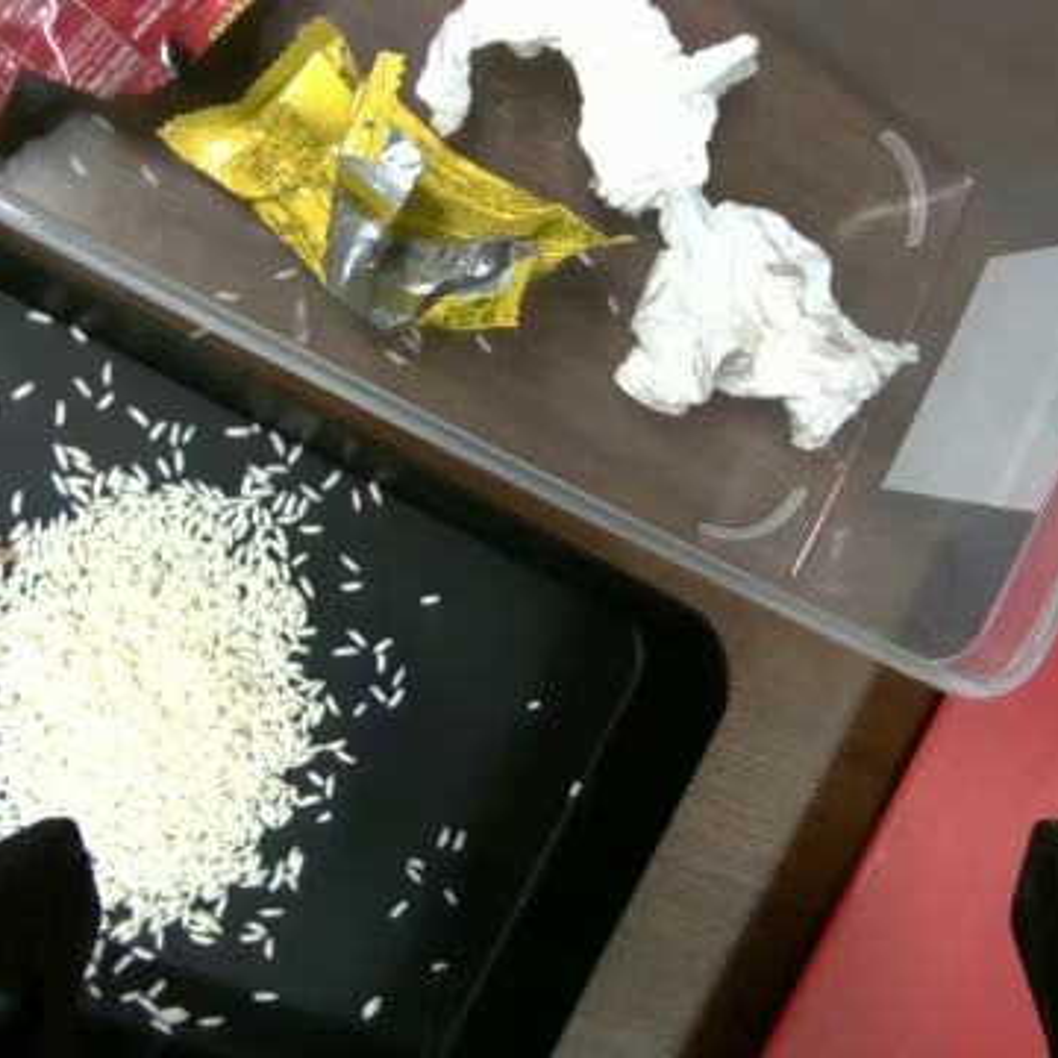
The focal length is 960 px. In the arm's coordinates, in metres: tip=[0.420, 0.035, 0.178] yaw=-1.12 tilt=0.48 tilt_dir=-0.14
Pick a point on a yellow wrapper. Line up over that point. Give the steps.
Yellow wrapper: pixel (277, 145)
Spot straight below the gripper: (379, 612)
Gap right in the image ≈ -0.028 m
Gap up in the image ≈ 0.124 m
Image right, in the arm's axes = (cos(yaw), sin(yaw)) = (cos(-1.12), sin(-1.12)) = (0.436, -0.900)
Image up, in the arm's axes = (-sin(yaw), cos(yaw)) = (0.900, 0.436)
Move = gap right · image right + gap up · image up = -0.028 · (0.436, -0.900) + 0.124 · (0.900, 0.436) = (0.099, 0.079) m
Target = tip + move = (0.420, 0.035) + (0.099, 0.079) = (0.519, 0.114) m
Length of the move = √(0.099² + 0.079²) = 0.127 m
Lined up before the move (within 0.02 m)? 0.127 ≥ 0.02, so no
